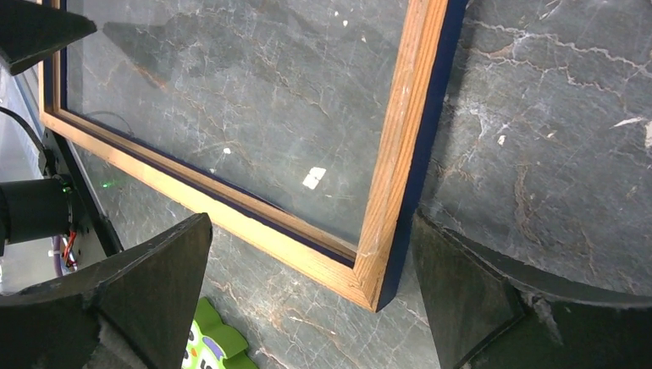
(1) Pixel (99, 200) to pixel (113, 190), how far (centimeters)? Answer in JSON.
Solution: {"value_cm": 3.7}
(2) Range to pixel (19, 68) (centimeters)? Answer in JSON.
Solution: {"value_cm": 28.8}
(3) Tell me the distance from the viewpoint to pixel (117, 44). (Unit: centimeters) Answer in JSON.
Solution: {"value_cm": 31.0}
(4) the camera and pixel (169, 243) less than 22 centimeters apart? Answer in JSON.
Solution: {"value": true}
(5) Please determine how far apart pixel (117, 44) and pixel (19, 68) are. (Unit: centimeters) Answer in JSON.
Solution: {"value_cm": 7.8}
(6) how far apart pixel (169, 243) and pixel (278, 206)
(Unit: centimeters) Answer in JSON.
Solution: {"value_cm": 10.9}
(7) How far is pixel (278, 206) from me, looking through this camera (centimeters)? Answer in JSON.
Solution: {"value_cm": 21.3}
